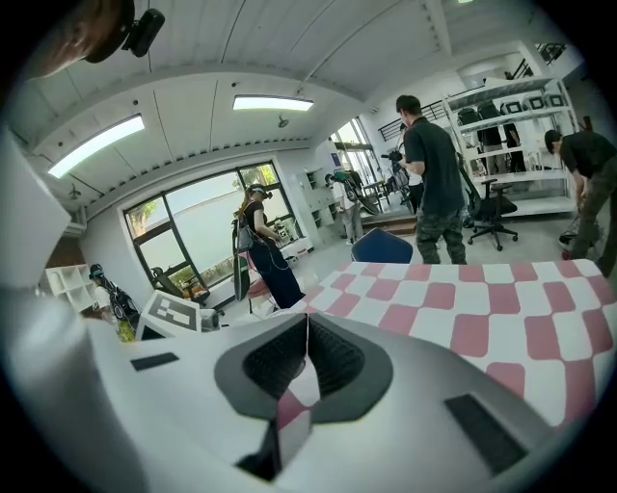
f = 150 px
**depth from camera for pixel (311, 220)**
3.27 m

**When you look at this picture and think about how far things are from the camera, which would you say is nearer, pixel (295, 241) or pixel (193, 228)?**
pixel (193, 228)

**Say the depth of pixel (308, 272).**
2.66 m

**Pixel (216, 285) further away than pixel (291, 240)?**
no

